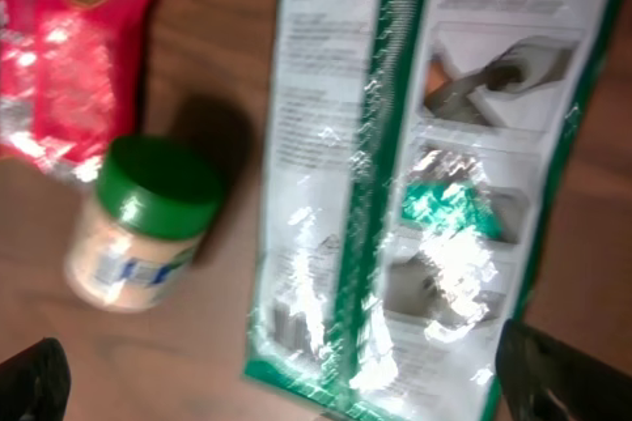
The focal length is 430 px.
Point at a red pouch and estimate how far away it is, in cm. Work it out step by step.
Location: (71, 55)
Edge pixels: (1, 61), (135, 82)
Size in pixels = √((135 - 1)² + (82 - 61)²) = 136 px
Real size ≈ 8.4 cm
Distance = focal length · real size / size in pixels = 430 · 8.4 / 136 = 26.6 cm
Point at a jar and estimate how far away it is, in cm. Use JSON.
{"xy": [152, 203], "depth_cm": 20.6}
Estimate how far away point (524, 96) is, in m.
0.16
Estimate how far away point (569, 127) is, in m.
0.17
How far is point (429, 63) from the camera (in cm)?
17.5
